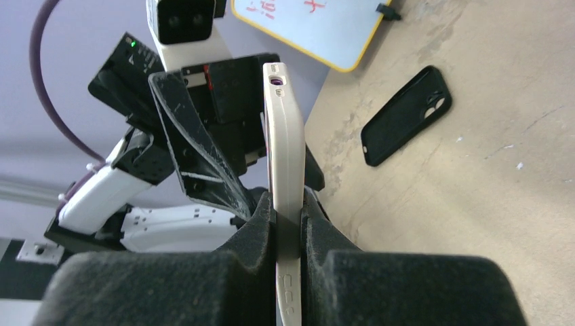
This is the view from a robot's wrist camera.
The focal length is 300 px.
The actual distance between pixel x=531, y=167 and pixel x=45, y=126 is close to 845 millimetres.
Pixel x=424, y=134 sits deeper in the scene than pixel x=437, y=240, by 50 millimetres.
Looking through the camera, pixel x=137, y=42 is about 265 millimetres away.
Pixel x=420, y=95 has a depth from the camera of 383 millimetres.
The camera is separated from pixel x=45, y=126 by 635 millimetres.
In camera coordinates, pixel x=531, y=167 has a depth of 250 millimetres.
